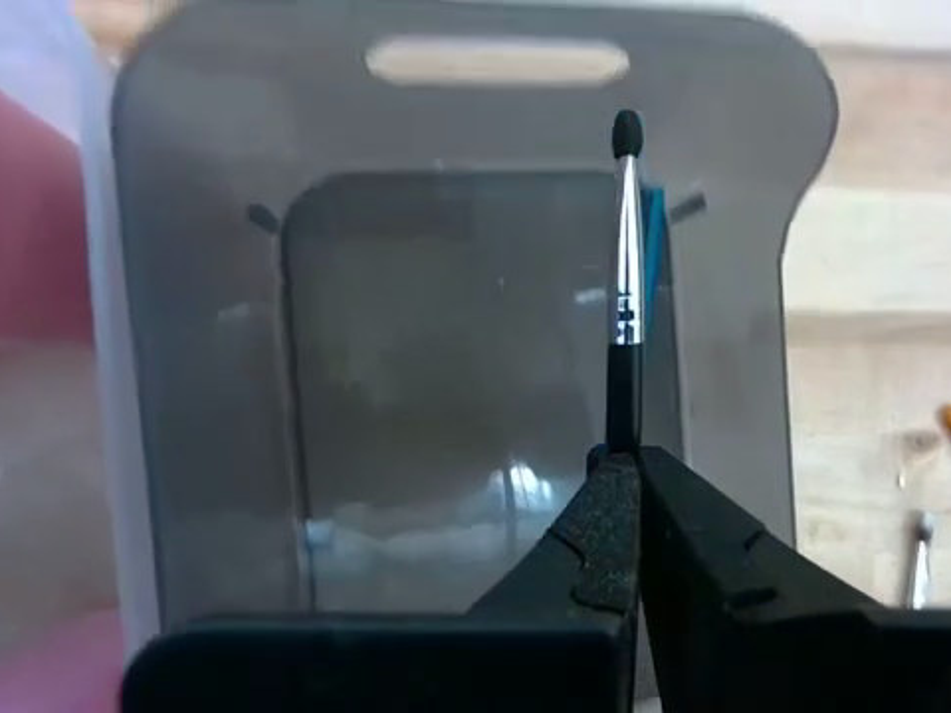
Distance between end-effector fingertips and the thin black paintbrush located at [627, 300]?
That's about 0.030 meters.

